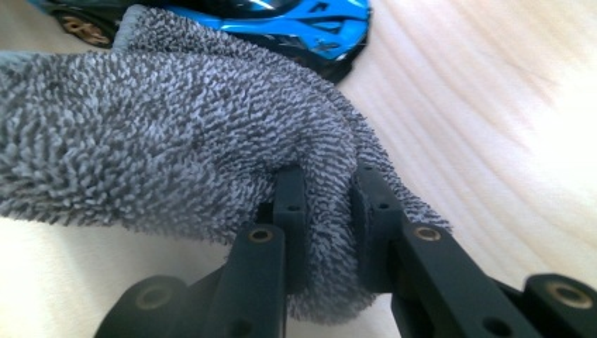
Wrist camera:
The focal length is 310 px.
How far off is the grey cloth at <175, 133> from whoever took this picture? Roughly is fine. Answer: 0.07 m
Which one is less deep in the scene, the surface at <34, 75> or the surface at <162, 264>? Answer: The surface at <34, 75>
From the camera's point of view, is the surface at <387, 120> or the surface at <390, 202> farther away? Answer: The surface at <387, 120>
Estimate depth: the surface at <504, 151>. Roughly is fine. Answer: 0.14 m
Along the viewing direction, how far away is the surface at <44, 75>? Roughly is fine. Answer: 0.07 m
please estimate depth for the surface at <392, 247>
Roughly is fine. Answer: 0.07 m
